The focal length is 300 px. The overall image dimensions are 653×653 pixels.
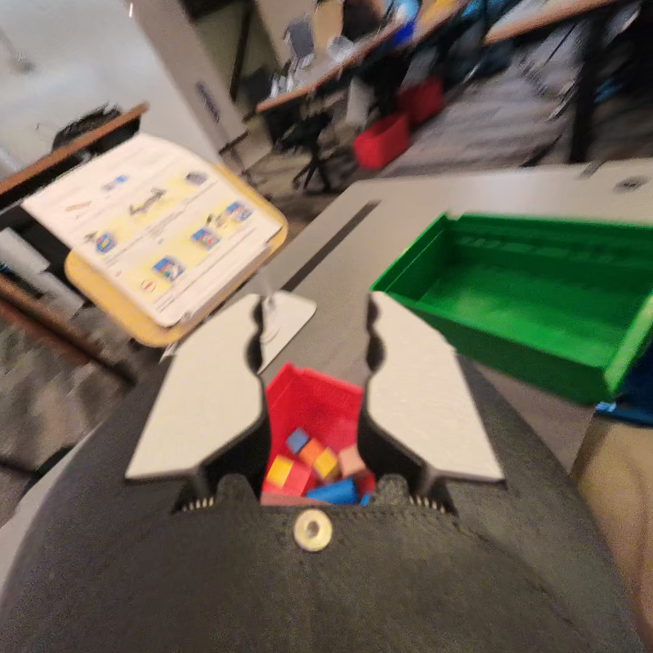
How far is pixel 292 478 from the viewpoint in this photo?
0.39m

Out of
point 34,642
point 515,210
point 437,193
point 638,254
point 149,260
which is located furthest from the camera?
point 437,193

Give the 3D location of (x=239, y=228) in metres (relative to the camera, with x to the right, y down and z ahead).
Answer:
(-0.166, -0.186, 0.563)

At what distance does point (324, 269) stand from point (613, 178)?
57.5cm

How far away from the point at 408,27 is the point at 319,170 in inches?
55.82

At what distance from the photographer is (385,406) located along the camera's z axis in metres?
0.08

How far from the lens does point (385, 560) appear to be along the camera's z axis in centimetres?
4.7

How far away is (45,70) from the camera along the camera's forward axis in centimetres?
305.2

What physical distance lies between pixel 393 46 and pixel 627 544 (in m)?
3.33

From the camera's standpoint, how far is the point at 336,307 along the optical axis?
63.2 cm

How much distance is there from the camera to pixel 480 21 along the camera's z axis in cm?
348.1

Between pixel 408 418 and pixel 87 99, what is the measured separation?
198.65 inches

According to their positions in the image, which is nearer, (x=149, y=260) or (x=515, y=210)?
(x=149, y=260)

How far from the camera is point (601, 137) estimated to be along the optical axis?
1.81 meters

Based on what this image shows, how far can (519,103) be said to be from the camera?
255.8 centimetres

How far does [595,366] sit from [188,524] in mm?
354

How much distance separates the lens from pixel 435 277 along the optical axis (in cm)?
56.4

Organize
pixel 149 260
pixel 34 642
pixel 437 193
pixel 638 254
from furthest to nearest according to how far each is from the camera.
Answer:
pixel 437 193, pixel 149 260, pixel 638 254, pixel 34 642

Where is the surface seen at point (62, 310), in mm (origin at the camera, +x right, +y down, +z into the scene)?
(-2988, -184, 3293)

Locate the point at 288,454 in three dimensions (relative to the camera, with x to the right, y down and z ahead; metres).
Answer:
(-0.057, 0.188, 0.445)

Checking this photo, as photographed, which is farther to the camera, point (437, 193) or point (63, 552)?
point (437, 193)

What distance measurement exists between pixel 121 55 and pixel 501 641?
531.5 centimetres
